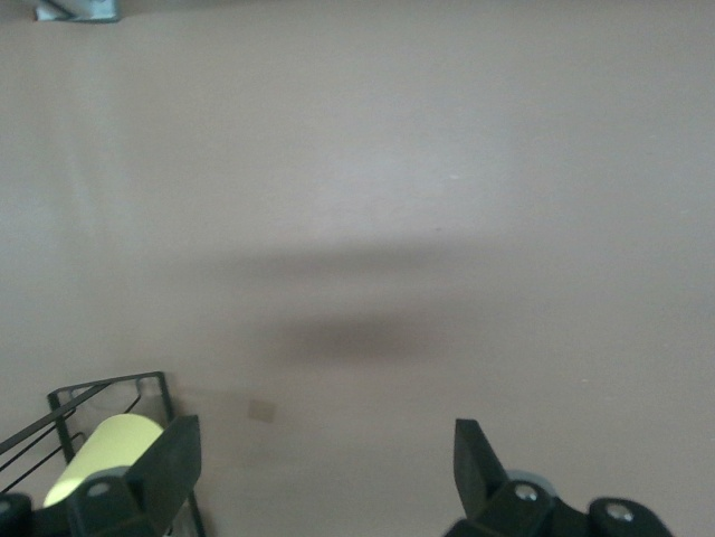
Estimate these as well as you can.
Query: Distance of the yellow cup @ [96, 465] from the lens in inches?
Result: 12.8in
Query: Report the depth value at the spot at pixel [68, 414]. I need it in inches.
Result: 19.1in
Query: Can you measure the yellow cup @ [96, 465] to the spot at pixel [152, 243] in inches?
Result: 8.8in
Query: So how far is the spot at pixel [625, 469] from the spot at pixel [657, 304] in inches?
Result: 7.3in
